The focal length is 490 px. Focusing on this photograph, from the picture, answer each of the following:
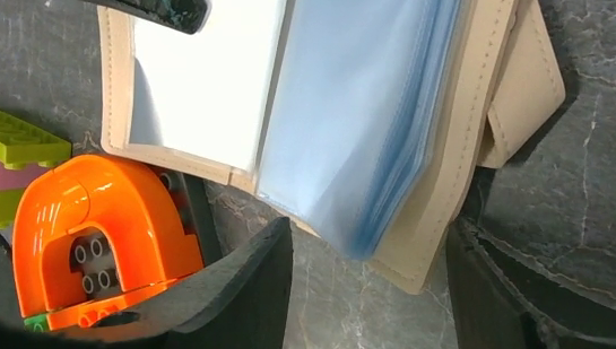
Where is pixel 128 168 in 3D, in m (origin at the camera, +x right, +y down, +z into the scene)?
(-0.074, -0.002, 0.216)

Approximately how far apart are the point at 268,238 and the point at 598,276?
0.091 meters

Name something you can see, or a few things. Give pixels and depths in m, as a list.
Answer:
- orange toy (89, 226): 0.229 m
- card holder (500, 34): 0.120 m

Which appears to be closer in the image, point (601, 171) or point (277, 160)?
point (601, 171)

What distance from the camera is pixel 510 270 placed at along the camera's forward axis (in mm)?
95

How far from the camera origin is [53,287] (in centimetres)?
26.3

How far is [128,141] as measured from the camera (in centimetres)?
21.1

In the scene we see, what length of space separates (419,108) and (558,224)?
0.170 ft

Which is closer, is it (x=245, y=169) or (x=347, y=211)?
(x=347, y=211)

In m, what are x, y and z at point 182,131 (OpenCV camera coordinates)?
(-0.049, -0.017, 0.204)

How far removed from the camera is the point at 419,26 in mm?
130

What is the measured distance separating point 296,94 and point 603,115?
9.3cm

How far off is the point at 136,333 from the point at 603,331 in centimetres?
6.1

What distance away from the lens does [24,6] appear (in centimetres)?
30.8

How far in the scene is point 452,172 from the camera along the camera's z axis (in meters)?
0.133

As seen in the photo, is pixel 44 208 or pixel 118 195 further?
pixel 44 208

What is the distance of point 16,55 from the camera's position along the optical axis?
0.318 m

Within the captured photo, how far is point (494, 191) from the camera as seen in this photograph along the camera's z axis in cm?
14.2
